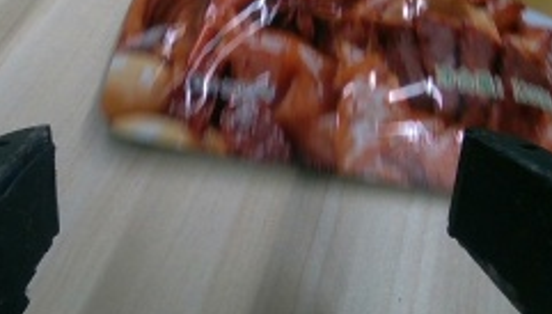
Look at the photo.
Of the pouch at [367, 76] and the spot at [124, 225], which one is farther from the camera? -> the pouch at [367, 76]
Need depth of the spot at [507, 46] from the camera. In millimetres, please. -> 178 mm
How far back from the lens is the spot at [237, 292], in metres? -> 0.133 m
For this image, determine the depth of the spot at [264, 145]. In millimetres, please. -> 146 mm
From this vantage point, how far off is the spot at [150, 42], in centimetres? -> 14.7 cm
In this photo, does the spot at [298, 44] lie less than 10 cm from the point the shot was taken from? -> no
